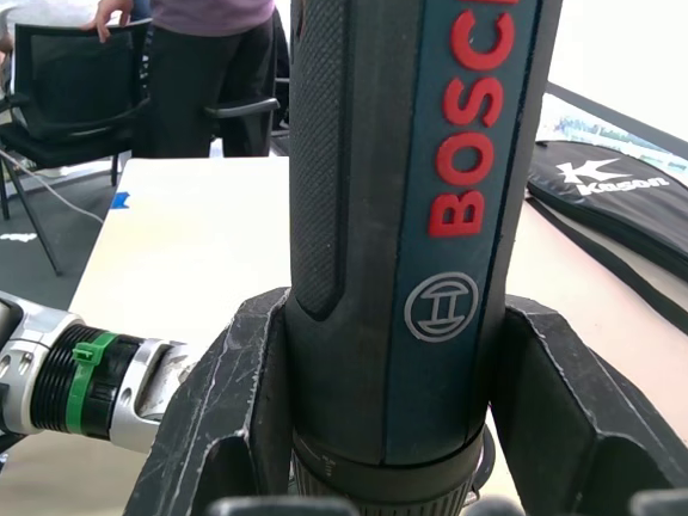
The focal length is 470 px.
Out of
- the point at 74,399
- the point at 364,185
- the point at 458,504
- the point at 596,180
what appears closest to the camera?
the point at 364,185

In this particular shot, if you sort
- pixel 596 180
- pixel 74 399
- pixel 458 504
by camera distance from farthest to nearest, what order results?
pixel 596 180
pixel 74 399
pixel 458 504

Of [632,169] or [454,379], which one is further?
[632,169]

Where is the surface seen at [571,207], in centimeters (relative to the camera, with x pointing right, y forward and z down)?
(28.8, 58.2, -6.4)

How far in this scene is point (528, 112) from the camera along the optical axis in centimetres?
6.0

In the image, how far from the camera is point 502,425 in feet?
0.27

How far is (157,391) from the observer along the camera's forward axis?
24.7cm

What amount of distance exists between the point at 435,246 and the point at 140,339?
23.8 centimetres

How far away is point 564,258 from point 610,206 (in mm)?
109

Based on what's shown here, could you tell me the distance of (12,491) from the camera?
27.8cm

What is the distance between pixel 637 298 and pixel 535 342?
47.8cm

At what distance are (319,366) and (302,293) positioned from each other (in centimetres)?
1.2

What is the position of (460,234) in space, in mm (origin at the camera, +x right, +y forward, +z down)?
(16, 62, -3)

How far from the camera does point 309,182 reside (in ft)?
0.21

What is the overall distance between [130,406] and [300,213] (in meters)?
0.21

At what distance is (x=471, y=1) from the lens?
0.05 m

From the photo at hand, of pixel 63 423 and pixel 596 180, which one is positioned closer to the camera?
pixel 63 423

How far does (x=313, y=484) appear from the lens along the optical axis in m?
0.09

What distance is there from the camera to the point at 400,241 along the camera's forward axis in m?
0.06

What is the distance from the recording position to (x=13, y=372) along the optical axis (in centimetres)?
23.5

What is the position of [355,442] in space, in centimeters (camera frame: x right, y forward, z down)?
(0.2, 7.7, 3.0)

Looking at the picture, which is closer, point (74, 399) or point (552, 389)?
point (552, 389)
